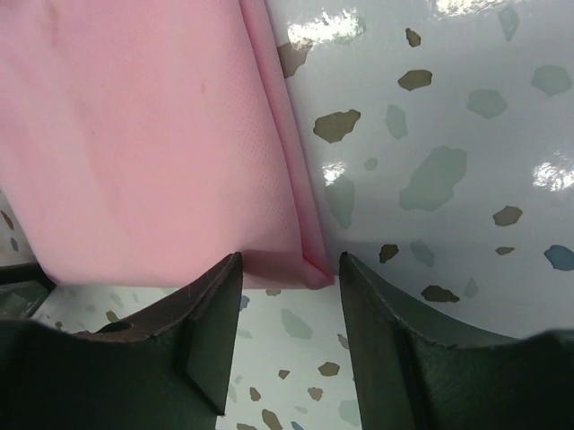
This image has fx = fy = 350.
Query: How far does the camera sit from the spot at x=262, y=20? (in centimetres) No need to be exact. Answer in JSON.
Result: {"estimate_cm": 13}
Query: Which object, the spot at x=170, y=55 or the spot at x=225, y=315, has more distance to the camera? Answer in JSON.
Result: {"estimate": "spot at x=170, y=55"}
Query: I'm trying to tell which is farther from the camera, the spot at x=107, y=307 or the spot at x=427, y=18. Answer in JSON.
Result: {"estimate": "spot at x=107, y=307"}
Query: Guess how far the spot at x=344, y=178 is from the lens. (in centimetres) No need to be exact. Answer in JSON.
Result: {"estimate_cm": 14}
